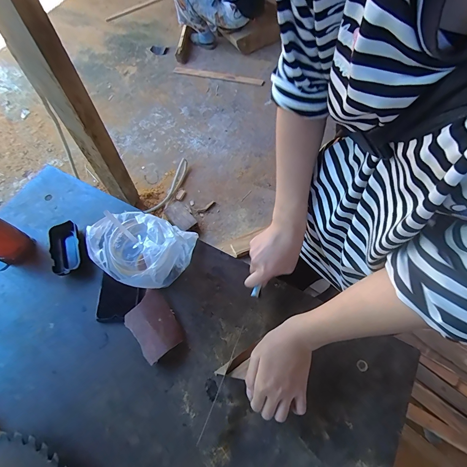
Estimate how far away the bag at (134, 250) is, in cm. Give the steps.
Edges: (85, 238), (198, 238)
Real size ≈ 19.2 cm
Size in the image = 198 - 85 = 113 px
Focal length ≈ 280 px
Distance from the camera = focal length · real size / size in the image = 280 · 19.2 / 113 = 47.6 cm
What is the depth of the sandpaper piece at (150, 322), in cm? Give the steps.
Edges: (145, 291), (177, 345)
Real size ≈ 10.6 cm
Size in the image = √((177 - 145)² + (345 - 291)²) = 63 px
Distance from the camera = focal length · real size / size in the image = 280 · 10.6 / 63 = 47.1 cm
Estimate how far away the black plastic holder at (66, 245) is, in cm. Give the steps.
Edges: (63, 222), (67, 274)
Real size ≈ 10.1 cm
Size in the image = √((67 - 63)² + (274 - 222)²) = 52 px
Distance from the camera = focal length · real size / size in the image = 280 · 10.1 / 52 = 54.4 cm
